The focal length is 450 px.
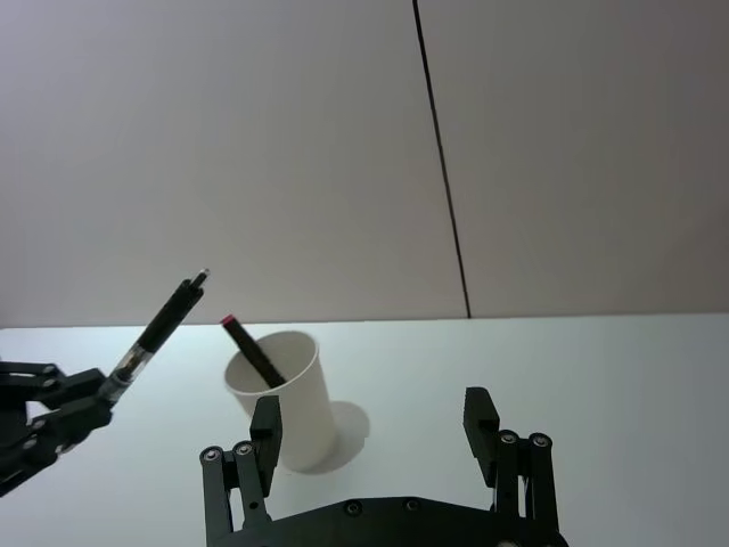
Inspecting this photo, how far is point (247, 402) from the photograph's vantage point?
14.70 inches

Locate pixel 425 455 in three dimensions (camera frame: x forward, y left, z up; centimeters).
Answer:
(41.6, -5.9, -16.9)

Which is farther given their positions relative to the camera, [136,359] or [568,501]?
[568,501]

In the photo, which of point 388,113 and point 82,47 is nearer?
point 388,113

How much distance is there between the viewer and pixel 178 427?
54.0 centimetres

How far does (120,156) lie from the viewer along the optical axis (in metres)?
0.604

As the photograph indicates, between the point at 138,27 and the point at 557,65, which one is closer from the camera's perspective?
the point at 557,65

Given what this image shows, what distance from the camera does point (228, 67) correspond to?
49.4 cm

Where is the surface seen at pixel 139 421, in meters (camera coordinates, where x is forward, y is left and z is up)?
(0.569, 0.284, -0.188)

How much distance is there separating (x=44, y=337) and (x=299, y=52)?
0.728m

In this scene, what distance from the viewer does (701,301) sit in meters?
0.469

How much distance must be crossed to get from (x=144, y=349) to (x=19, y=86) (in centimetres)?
57.3

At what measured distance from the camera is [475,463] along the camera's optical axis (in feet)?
1.297

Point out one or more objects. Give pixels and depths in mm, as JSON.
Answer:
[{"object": "red-tipped pen", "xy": [252, 352], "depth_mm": 420}, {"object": "bench", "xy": [592, 375], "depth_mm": 446}]

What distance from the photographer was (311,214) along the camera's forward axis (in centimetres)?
56.5

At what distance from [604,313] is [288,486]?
1.285 feet

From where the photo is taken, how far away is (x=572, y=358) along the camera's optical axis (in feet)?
1.548

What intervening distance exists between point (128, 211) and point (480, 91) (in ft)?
1.687
